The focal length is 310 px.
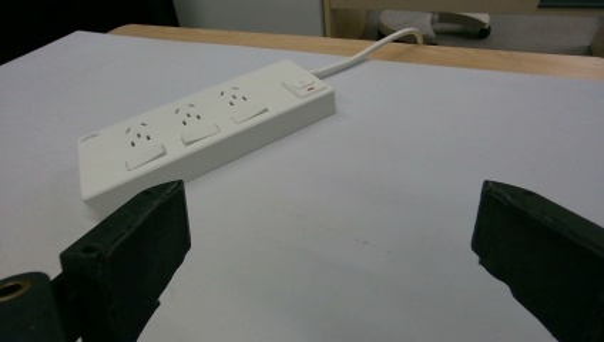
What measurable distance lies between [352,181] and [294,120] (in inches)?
3.13

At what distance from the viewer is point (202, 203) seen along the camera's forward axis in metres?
0.226

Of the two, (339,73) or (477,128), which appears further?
(339,73)

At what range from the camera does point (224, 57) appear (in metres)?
0.405

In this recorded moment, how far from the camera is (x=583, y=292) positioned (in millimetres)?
62

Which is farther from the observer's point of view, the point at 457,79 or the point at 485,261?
the point at 457,79

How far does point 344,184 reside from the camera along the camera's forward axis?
0.731ft

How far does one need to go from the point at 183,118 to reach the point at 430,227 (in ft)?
0.694

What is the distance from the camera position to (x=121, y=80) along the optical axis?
0.396 meters

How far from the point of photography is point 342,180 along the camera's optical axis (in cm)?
22.6

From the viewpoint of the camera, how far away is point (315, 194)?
0.219 meters

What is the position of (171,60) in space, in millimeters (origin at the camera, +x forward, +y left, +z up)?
(422, 178, 151)

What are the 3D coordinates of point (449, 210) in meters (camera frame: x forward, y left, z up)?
(0.196, -0.094, -0.025)

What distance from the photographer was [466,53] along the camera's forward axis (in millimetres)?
372

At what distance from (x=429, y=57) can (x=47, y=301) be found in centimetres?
41.1

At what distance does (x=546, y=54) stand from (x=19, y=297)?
0.467m

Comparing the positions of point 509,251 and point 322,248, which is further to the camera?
point 322,248
